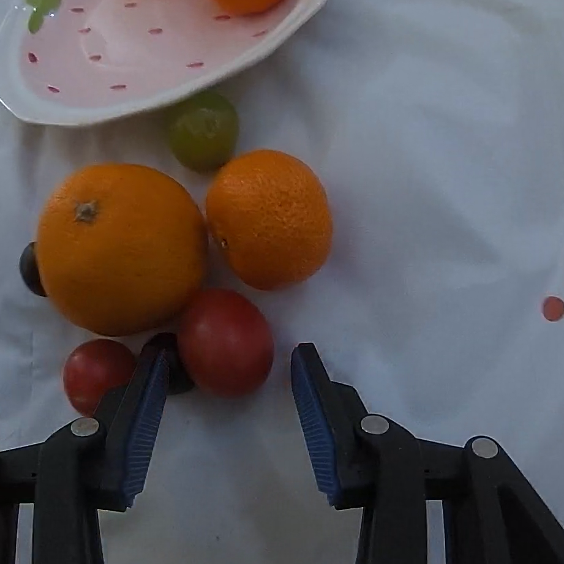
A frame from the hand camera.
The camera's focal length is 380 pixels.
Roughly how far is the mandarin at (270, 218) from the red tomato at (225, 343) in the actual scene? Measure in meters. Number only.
0.039
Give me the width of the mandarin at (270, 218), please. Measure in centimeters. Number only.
3.7
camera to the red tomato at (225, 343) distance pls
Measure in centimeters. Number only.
11.2
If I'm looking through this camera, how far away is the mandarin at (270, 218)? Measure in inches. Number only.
4.2
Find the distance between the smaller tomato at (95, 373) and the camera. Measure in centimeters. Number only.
12.4
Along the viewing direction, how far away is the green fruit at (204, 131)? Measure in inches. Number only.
5.4
